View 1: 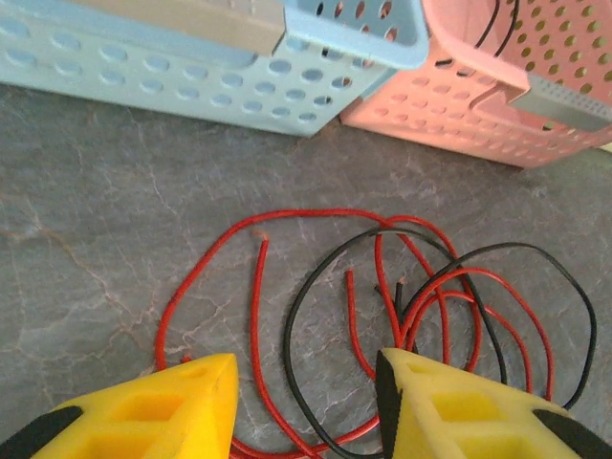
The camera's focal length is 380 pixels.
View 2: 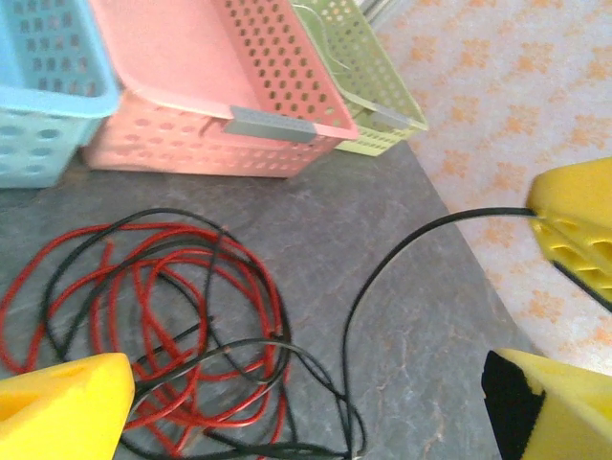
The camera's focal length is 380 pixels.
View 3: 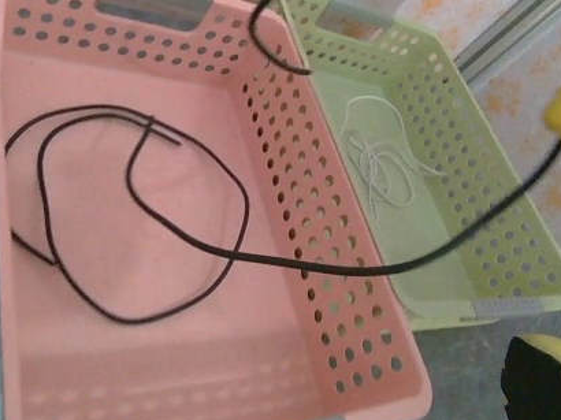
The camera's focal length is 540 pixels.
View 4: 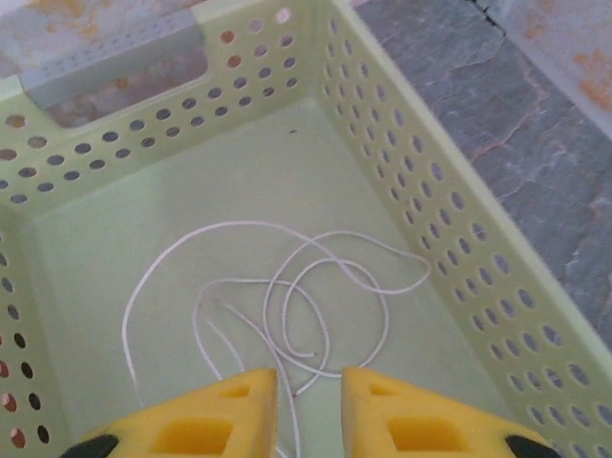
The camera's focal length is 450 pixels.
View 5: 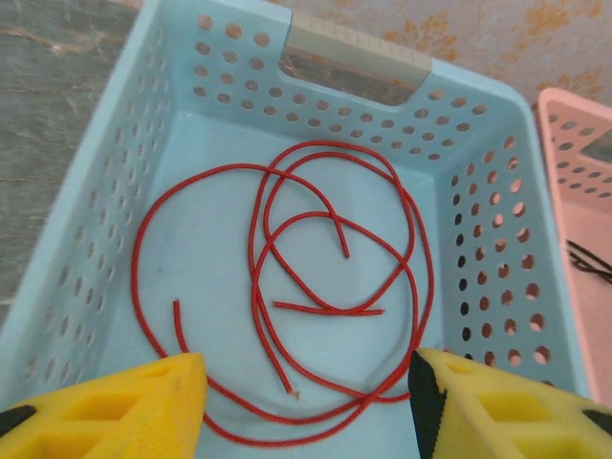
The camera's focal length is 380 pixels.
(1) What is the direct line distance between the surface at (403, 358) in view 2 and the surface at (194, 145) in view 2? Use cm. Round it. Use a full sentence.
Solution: A straight line from the surface at (403, 358) in view 2 to the surface at (194, 145) in view 2 would be 27 cm long.
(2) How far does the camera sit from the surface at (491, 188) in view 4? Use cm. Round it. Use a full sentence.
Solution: The surface at (491, 188) in view 4 appears at a camera distance of 26 cm.
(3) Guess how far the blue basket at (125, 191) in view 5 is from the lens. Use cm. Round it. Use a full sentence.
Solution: The camera is separated from the blue basket at (125, 191) in view 5 by 17 cm.
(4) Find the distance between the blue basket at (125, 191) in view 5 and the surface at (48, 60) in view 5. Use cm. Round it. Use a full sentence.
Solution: distance from the blue basket at (125, 191) in view 5 to the surface at (48, 60) in view 5 is roughly 13 cm
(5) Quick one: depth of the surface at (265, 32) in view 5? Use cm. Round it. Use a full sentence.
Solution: The surface at (265, 32) in view 5 appears at a camera distance of 19 cm.
